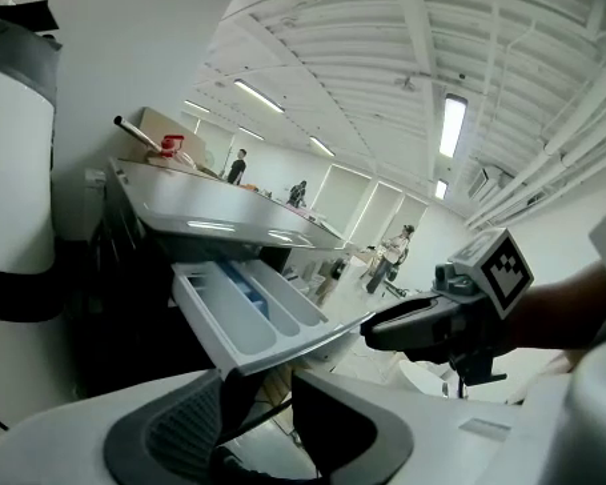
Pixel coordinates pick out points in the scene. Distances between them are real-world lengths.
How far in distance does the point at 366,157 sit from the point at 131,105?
523.5 cm

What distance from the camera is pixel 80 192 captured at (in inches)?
32.87

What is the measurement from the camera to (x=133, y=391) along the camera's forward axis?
0.162 ft

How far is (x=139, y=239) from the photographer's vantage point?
0.157m

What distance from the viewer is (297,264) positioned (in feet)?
1.169

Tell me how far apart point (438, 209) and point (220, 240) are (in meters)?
6.311

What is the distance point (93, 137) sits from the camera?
803 mm

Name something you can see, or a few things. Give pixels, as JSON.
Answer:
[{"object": "drawer", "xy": [248, 309]}]

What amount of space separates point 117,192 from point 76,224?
1.401m

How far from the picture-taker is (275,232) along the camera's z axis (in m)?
0.339

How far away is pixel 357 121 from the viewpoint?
3.670 meters

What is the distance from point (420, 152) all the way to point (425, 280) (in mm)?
3177

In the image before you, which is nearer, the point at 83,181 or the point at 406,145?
the point at 83,181

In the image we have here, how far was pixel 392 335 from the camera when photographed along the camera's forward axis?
184mm

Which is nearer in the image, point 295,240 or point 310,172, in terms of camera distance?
point 295,240

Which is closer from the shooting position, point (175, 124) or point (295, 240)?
point (295, 240)

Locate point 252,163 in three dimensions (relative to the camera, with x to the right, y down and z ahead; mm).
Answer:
(-1570, -2631, 6319)

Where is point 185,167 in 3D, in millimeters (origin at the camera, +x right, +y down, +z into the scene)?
(-519, -365, 809)
